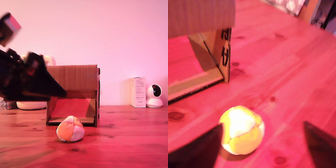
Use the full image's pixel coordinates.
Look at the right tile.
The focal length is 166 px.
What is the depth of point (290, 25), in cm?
49.9
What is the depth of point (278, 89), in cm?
30.1
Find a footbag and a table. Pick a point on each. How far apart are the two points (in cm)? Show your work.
Footbag: pixel (241, 129), depth ≈ 18.7 cm
Table: pixel (314, 81), depth ≈ 33.0 cm
Offset across the image ≈ 14.5 cm
Depth offset = 33.0 - 18.7 = 14.3 cm
Total distance = √(offset across the image² + depth offset²) = √(14.5² + 14.3²) = 20.4 cm
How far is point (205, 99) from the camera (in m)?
0.26
